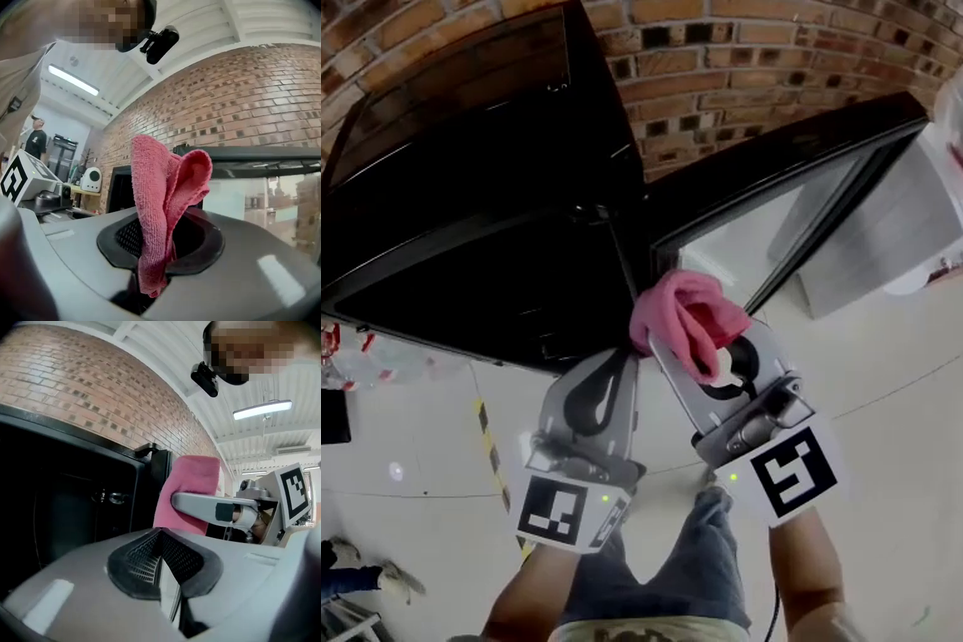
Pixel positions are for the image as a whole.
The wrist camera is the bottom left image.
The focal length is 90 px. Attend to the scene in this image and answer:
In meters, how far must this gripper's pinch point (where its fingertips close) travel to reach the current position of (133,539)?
0.050

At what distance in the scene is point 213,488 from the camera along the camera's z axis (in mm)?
123

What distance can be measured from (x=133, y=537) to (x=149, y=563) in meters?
0.034

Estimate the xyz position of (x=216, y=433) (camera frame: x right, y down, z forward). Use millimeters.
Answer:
(1544, -1328, 2188)

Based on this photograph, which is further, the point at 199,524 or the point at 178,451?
the point at 178,451

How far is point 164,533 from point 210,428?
2.680m

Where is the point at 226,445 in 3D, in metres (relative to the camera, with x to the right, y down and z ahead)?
(2.108, -1.173, 2.507)

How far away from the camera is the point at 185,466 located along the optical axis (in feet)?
0.462

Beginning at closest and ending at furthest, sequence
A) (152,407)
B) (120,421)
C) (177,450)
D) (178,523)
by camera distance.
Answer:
(178,523), (120,421), (152,407), (177,450)

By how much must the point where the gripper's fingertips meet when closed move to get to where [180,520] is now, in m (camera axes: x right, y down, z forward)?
(0.018, 0.006, 0.021)

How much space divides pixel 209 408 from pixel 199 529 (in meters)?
2.280

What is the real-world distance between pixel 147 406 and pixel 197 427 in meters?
1.103

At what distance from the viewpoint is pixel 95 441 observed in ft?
0.453

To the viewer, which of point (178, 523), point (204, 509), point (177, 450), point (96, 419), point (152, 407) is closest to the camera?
point (204, 509)

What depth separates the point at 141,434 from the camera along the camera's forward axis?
0.641 m

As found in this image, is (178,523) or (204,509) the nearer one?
(204,509)

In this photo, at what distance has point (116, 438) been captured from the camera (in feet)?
1.681

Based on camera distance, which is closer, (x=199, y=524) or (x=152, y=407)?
(x=199, y=524)

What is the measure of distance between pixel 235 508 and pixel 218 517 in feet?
0.081

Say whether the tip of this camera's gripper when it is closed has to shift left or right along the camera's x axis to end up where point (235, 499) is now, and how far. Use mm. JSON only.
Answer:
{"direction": "right", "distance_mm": 81}

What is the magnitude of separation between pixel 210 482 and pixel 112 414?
67.9cm

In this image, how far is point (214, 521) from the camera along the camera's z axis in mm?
105

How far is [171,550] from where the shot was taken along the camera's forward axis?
8.1 centimetres

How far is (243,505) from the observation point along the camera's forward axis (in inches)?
3.60

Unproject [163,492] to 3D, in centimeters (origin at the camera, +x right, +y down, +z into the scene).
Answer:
(0.4, 1.8, 14.5)

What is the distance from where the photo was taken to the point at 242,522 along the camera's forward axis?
0.297 feet

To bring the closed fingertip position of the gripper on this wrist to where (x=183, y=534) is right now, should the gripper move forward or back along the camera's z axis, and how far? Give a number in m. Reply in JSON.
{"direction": "back", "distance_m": 0.025}
